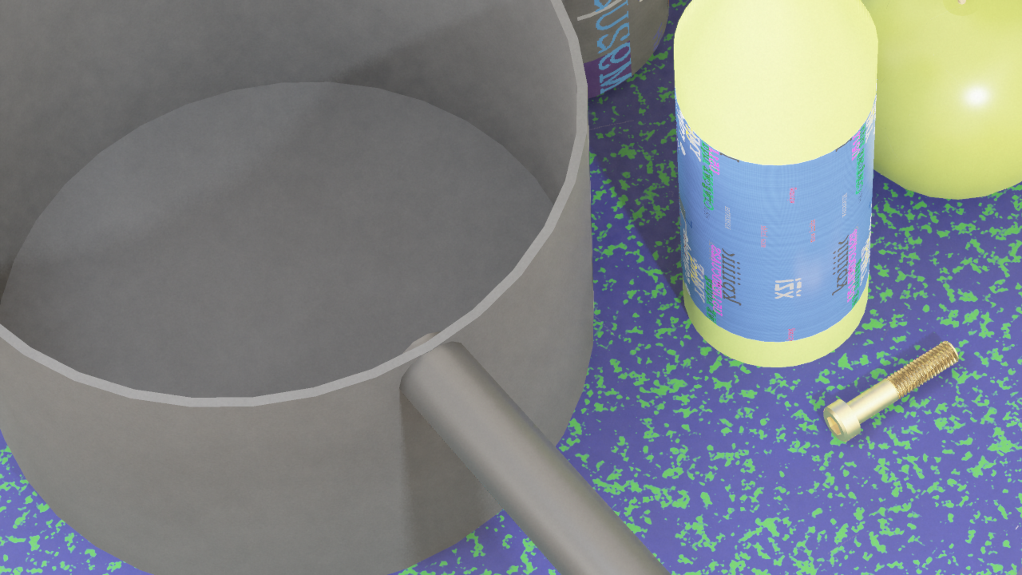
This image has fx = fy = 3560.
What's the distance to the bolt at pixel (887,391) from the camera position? 109.6 cm or so.
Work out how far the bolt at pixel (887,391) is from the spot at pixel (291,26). roughly 23.0 cm
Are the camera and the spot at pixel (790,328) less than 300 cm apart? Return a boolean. True
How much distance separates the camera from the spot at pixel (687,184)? Approximately 106.1 cm.
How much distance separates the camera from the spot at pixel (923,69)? 109.1 cm, roughly.
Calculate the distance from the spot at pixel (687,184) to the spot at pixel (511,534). approx 12.2 cm
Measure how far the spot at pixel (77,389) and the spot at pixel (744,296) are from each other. Straight line: 21.4 cm.
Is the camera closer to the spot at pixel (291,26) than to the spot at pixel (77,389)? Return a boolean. False
